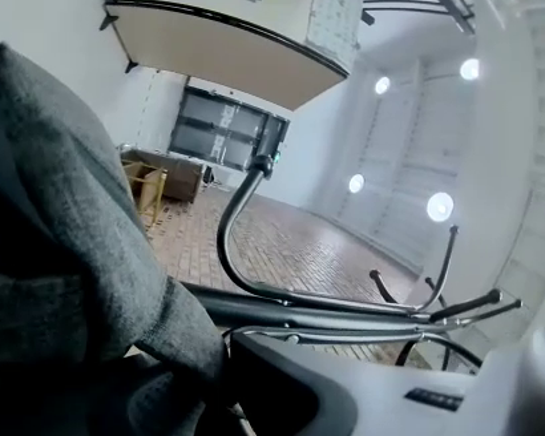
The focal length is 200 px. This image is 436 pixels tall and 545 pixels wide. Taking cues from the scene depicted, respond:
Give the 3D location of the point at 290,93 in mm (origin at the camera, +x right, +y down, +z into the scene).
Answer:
(201, -1100, 1711)

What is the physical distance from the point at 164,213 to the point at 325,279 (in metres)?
1.379

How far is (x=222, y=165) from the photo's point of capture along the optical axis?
15.718 feet

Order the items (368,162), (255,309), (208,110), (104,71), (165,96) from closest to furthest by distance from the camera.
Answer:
(255,309)
(104,71)
(165,96)
(208,110)
(368,162)

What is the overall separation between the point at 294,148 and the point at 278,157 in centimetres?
49.5

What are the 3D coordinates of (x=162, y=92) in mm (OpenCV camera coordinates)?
(-1570, -2032, 2582)

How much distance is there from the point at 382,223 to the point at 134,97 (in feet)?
16.705

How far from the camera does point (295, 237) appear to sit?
2360 mm

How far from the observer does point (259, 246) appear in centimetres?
162.6

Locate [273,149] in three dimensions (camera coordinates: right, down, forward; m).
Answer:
(0.056, -1.737, 5.118)

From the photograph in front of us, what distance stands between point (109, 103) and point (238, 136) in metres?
3.631

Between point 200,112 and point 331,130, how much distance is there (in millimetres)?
3391

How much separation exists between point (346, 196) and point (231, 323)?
5.912 m

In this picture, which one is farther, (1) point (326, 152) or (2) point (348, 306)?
(1) point (326, 152)

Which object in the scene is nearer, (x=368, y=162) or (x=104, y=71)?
(x=104, y=71)

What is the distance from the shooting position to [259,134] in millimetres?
4906

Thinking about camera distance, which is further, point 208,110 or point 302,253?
point 208,110

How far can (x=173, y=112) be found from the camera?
368.3 centimetres

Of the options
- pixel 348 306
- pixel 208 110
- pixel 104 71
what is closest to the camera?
pixel 348 306

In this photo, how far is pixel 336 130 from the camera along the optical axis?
5.396 metres

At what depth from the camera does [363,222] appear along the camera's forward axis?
16.304 feet

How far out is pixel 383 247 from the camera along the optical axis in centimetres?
433.6

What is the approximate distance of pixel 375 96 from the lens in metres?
5.292
